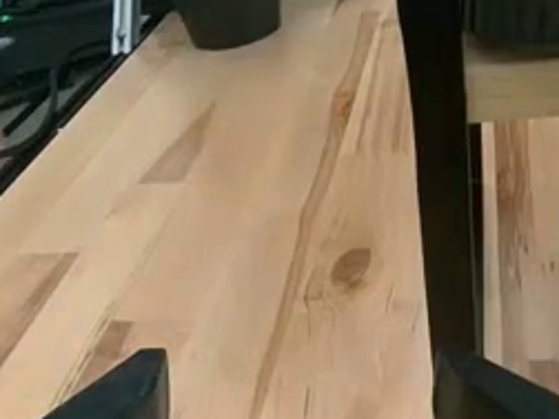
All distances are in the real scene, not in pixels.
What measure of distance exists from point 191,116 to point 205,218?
141 mm

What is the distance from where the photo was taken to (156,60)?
64.5cm

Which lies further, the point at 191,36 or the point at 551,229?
the point at 191,36

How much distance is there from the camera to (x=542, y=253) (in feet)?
1.08

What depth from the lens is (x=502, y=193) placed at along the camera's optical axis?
371mm

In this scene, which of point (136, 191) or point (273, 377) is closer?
point (273, 377)

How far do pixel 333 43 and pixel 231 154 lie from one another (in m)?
0.17

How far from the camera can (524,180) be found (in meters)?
0.38

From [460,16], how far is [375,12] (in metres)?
0.51

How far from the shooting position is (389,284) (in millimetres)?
331

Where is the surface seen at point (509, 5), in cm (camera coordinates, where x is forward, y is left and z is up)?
(14.2, -4.3, 3.9)

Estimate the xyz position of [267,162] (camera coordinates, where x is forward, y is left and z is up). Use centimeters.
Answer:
(44.8, 0.8, 2.8)

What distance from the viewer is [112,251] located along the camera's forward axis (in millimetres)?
402

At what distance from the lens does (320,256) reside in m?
0.36

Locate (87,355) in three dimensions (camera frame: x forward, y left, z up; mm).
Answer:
(330, 90, -69)

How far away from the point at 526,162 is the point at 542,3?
263mm

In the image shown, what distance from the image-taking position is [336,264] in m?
0.35

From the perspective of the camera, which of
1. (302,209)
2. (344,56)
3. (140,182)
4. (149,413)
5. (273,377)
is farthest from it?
(344,56)

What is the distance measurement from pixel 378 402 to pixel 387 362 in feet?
0.07

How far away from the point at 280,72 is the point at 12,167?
0.21 meters

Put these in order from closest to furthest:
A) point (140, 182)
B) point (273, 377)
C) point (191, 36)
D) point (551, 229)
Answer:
point (273, 377)
point (551, 229)
point (140, 182)
point (191, 36)

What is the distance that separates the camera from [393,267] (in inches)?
13.43

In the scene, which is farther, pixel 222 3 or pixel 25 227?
pixel 222 3
